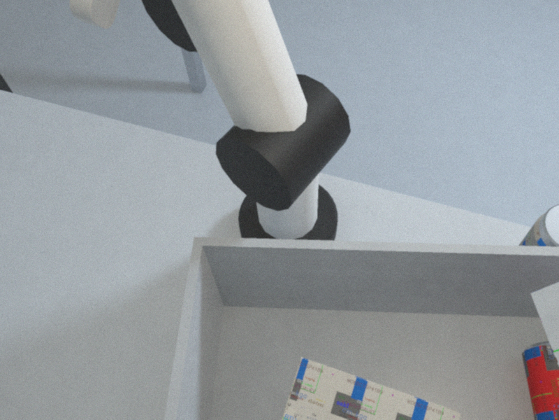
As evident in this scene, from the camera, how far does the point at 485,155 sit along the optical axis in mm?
1900

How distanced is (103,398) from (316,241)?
1.085ft

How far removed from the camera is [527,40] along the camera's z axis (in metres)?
2.219

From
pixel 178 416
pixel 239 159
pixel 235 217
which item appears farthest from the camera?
pixel 235 217

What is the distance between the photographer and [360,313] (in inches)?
26.15

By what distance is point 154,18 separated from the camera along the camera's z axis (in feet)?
1.957

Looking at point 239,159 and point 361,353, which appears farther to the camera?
point 361,353

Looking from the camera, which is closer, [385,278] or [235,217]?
[385,278]

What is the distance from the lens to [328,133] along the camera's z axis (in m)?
0.553

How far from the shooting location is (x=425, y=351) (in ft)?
2.083

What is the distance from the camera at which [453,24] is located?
7.521ft

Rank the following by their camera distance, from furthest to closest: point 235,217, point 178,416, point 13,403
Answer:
point 235,217
point 13,403
point 178,416

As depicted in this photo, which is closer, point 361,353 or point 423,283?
point 423,283

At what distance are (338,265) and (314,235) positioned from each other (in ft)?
0.449

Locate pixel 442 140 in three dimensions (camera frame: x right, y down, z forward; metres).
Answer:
(0.616, -0.262, 1.947)

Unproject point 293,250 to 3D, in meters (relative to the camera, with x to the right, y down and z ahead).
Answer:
(0.015, 0.042, 0.534)

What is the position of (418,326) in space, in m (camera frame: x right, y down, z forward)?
(0.175, 0.147, 0.652)

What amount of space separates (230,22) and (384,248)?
0.864ft

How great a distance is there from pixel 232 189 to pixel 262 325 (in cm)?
22.1

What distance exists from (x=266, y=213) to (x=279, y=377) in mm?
201

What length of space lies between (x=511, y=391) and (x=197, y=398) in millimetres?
365

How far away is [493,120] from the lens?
1.987 metres

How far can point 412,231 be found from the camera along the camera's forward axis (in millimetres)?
729
